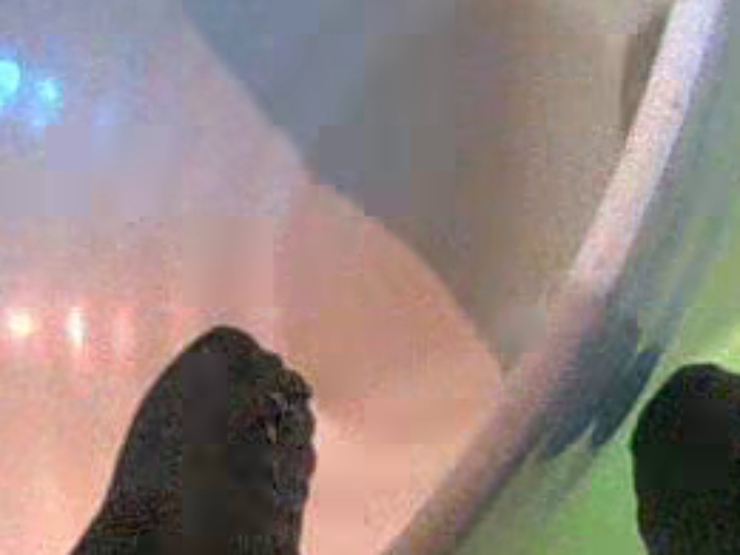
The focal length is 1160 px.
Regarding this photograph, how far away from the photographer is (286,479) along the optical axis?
8.8 centimetres

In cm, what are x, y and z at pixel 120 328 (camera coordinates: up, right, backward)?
(-0.9, -4.1, -19.0)

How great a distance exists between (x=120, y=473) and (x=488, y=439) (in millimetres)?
27

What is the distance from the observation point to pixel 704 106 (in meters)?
0.081

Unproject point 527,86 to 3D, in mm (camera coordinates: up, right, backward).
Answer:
(26, 22, -162)

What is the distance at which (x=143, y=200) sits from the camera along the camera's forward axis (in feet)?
0.637

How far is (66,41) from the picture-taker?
0.191 metres

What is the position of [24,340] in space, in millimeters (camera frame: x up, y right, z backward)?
(-11, -56, -188)

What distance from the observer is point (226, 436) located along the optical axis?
0.085 metres

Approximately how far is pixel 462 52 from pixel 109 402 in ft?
0.256

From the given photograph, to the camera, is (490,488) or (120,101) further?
(120,101)

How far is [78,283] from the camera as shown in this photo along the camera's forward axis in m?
0.192

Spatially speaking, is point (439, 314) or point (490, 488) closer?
point (490, 488)

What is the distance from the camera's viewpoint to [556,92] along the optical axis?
158 millimetres

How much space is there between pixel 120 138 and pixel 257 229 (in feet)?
0.090

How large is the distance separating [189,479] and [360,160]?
0.111 metres

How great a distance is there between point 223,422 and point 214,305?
0.103m

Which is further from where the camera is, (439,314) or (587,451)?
(439,314)

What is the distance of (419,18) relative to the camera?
0.177 m

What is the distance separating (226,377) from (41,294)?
0.347 feet

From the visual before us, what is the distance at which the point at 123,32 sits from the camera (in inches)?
7.55
